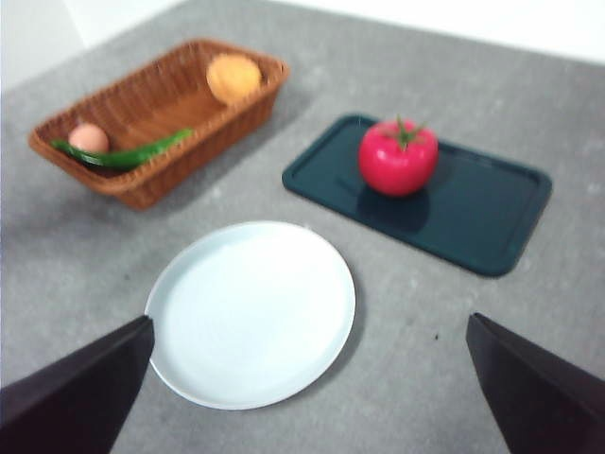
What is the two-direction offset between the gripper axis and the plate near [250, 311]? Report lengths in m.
Left 0.055 metres and down 0.139 metres
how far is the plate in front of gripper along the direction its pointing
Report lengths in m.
About 0.226 metres
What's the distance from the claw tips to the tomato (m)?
About 0.324 metres
